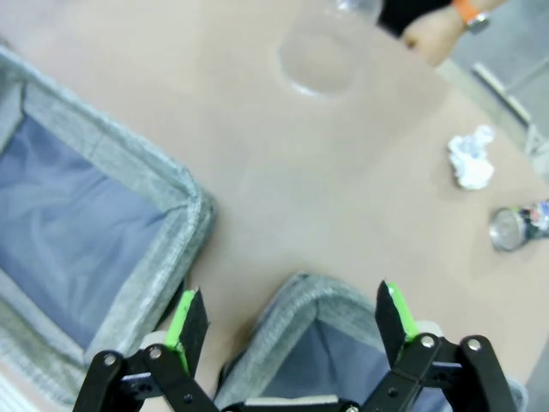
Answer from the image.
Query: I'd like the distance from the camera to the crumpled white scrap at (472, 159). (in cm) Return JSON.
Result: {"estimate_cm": 27.8}
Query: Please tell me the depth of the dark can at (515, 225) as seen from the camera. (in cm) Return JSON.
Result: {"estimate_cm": 26.3}
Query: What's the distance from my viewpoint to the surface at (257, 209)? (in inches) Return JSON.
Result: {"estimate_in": 11.0}
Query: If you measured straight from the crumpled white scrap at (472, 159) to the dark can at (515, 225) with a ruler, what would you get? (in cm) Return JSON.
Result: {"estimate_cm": 8.7}
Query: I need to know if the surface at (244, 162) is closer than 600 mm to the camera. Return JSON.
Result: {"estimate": true}
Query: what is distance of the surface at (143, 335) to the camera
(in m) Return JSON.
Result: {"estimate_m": 0.198}
